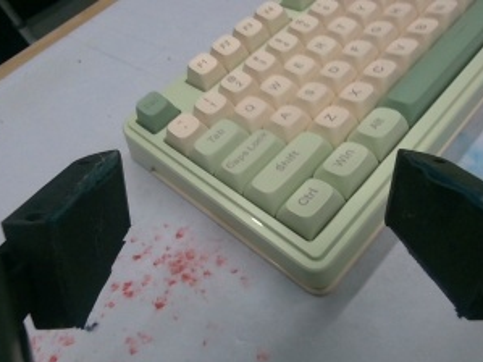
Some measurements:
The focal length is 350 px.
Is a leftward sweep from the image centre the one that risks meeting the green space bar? No
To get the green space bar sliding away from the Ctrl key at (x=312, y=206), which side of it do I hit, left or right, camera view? Left
